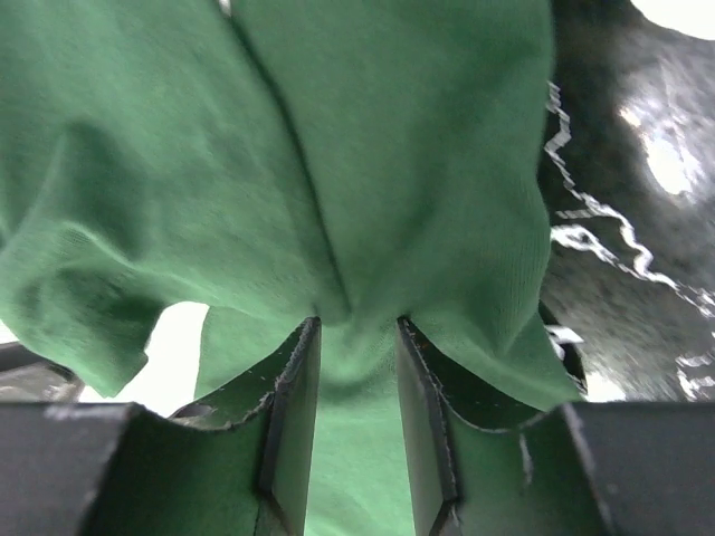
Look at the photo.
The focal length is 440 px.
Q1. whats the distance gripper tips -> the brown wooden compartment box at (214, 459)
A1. brown wooden compartment box not found

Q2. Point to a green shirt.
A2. (369, 168)

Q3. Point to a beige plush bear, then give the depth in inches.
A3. can't see any beige plush bear

